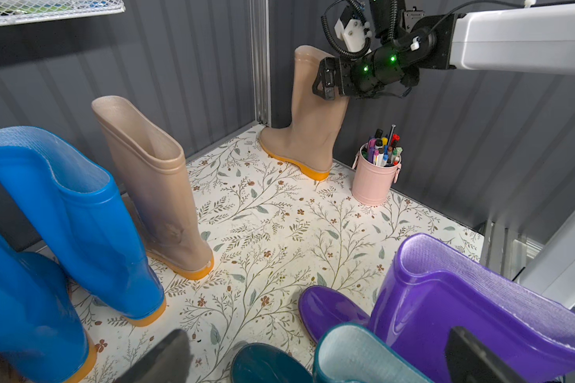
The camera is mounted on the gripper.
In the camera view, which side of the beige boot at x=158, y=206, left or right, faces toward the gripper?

right

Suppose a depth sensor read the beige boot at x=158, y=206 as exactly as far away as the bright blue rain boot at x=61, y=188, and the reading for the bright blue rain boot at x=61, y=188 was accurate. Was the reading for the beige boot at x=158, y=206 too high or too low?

too low

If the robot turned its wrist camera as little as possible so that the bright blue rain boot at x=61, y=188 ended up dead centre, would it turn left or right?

left

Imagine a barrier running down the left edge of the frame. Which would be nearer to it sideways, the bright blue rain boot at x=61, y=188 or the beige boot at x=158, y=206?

the bright blue rain boot

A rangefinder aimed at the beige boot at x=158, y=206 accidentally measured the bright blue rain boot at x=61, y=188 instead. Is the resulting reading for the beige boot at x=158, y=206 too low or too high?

too low

